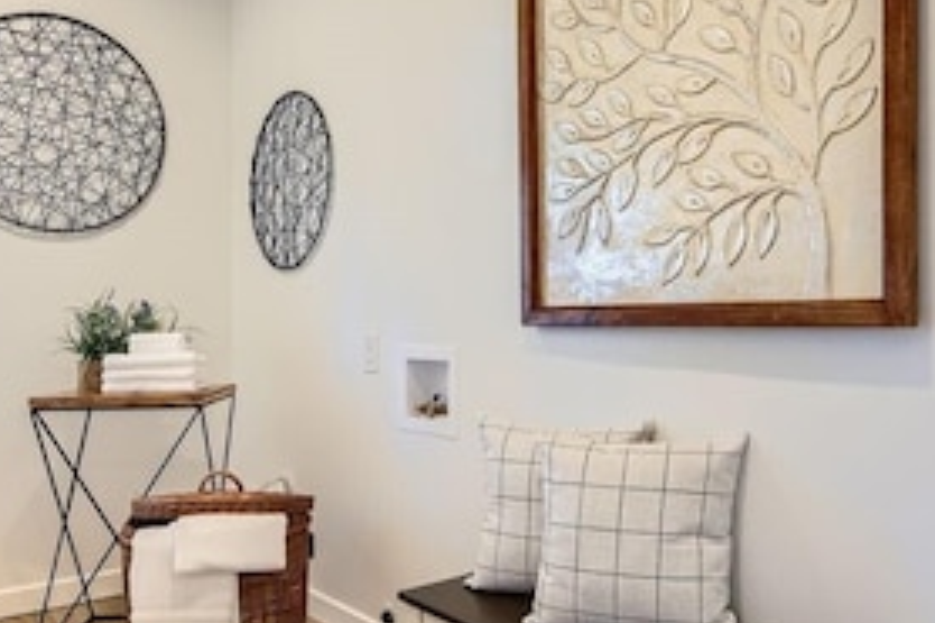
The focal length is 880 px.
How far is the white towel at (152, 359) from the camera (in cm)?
296.3
